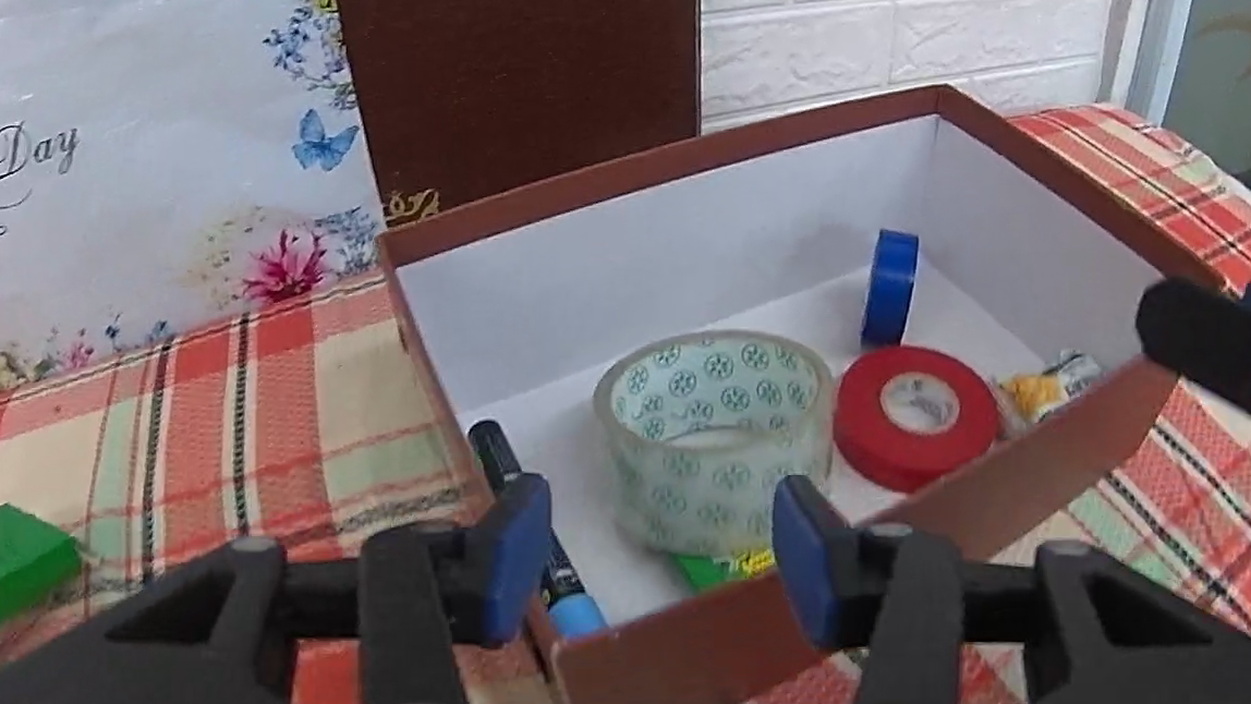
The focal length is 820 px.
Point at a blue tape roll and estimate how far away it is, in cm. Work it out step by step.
Position in the image: (893, 288)
Edges: (879, 348), (900, 232)
Size in pixels = sqrt((900 - 879)^2 + (348 - 232)^2) = 118 px
Physical size ≈ 5.5 cm
Distance from the camera = focal length * physical size / size in pixels = 820 * 5.5 / 118 = 38.2 cm
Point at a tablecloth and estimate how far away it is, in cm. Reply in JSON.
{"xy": [244, 410], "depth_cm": 35.9}
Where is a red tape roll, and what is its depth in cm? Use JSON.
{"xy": [917, 416], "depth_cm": 34.4}
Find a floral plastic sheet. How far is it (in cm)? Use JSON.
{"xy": [59, 126], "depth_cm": 33.0}
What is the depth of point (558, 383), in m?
0.378
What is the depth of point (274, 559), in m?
0.087
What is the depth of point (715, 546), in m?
0.284
